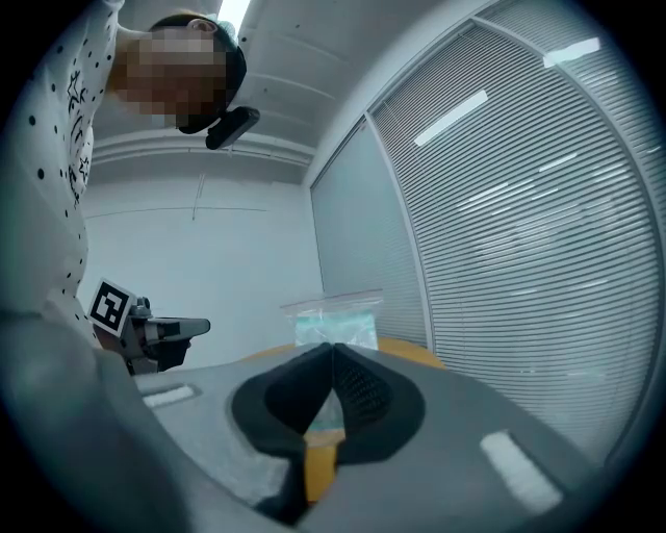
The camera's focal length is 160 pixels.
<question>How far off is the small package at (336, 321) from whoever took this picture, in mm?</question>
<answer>The depth is 116 millimeters.</answer>
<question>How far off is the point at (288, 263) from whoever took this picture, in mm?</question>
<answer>The depth is 1763 millimeters.</answer>
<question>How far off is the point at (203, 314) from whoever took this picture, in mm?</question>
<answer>The depth is 1239 millimeters.</answer>
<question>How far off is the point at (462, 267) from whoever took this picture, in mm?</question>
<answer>The depth is 580 millimeters.</answer>
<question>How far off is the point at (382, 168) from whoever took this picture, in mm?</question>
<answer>The depth is 928 millimeters.</answer>
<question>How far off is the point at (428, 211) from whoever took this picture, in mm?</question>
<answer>The depth is 703 millimeters.</answer>
